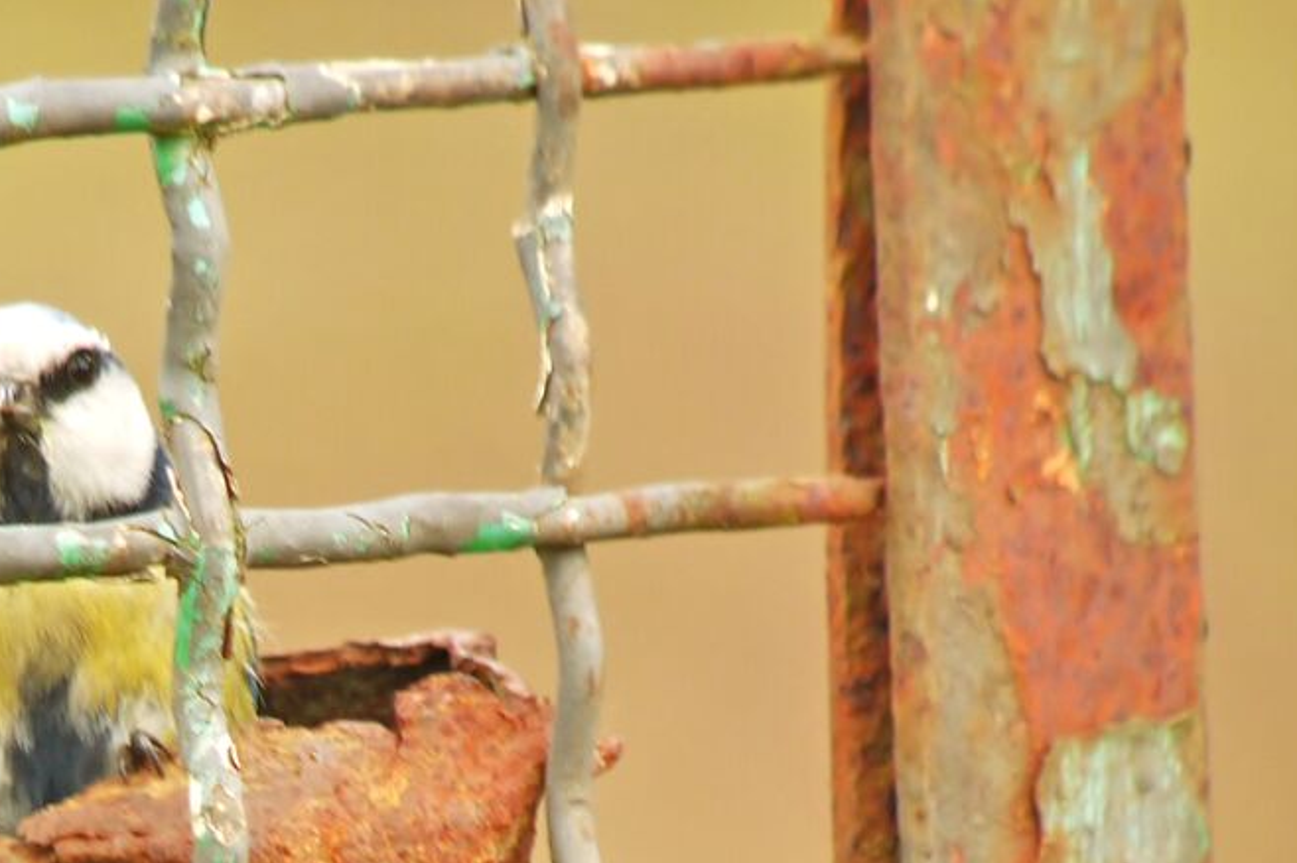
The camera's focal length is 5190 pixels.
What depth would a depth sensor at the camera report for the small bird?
672 mm
